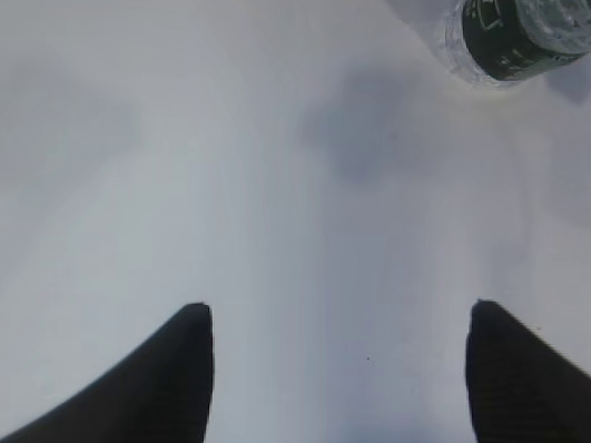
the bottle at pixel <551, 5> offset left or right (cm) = right 8.5
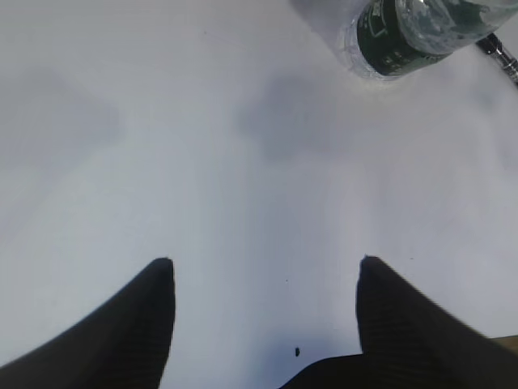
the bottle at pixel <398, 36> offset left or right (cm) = right 8.0
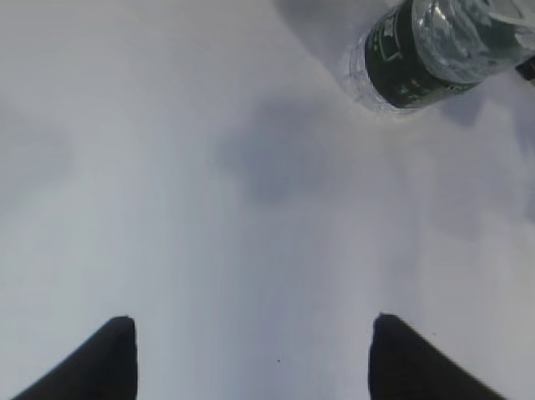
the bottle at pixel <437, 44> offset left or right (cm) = right 8.3
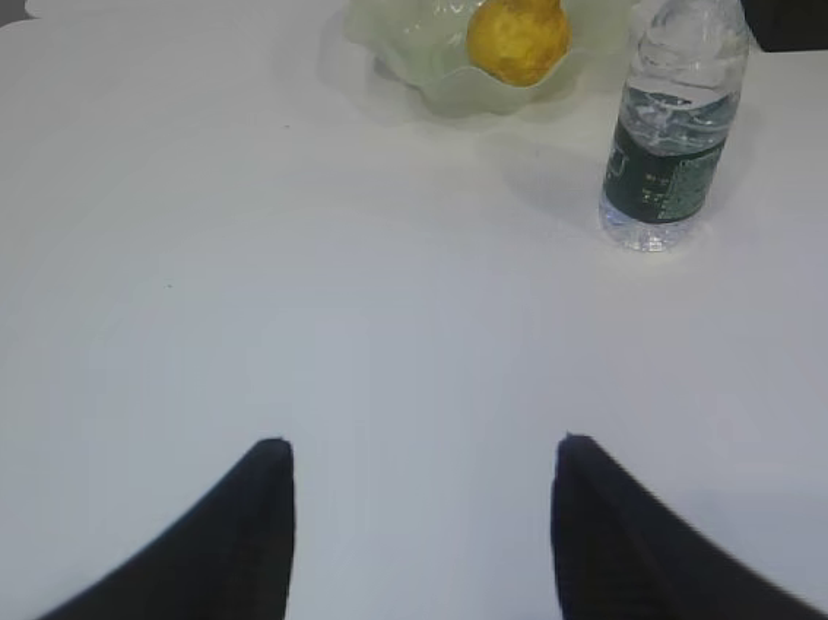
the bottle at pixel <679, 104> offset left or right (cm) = right 12.8
